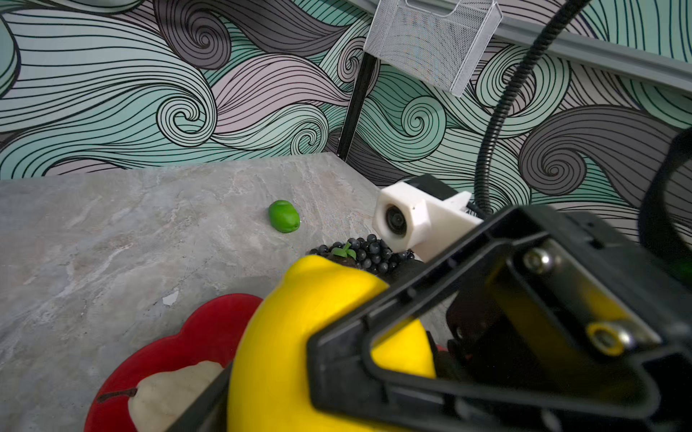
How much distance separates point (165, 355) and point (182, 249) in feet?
0.59

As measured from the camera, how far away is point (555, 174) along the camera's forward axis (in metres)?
0.50

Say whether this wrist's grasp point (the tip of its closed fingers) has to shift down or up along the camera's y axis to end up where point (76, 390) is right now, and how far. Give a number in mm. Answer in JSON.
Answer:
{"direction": "down", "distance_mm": 92}

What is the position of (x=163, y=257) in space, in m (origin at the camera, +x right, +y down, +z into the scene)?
(-0.252, 0.047, 0.345)

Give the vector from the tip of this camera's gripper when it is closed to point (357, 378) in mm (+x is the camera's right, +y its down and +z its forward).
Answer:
(4, -19, -41)

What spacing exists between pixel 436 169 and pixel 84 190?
741 millimetres

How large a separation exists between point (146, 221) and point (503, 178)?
71.7 centimetres

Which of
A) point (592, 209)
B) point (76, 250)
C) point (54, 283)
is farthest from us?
point (592, 209)

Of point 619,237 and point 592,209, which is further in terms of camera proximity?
point 592,209

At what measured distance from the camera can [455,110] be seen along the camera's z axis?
0.61 metres

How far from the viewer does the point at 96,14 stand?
0.36 meters

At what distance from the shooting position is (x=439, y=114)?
24.96 inches

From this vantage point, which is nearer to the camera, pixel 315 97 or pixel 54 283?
pixel 54 283

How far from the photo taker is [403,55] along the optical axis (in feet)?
1.90

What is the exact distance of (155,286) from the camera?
311mm

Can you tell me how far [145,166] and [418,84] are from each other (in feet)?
2.22

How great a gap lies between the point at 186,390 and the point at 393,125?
2.372 feet

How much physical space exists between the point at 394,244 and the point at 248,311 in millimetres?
203

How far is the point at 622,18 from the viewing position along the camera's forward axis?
0.41 metres

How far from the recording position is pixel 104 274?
30.4 cm

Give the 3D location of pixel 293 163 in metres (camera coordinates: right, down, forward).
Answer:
(-0.133, -0.152, 0.676)

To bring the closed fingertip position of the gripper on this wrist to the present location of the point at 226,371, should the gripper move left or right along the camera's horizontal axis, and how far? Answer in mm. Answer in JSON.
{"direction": "left", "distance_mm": 36}

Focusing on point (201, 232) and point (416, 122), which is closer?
point (201, 232)

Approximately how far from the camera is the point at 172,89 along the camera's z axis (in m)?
0.47

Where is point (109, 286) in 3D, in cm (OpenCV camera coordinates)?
(-28.3, 7.3, 29.6)

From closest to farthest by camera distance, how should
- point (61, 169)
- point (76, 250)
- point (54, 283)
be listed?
1. point (54, 283)
2. point (76, 250)
3. point (61, 169)

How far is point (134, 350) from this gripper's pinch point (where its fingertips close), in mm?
280
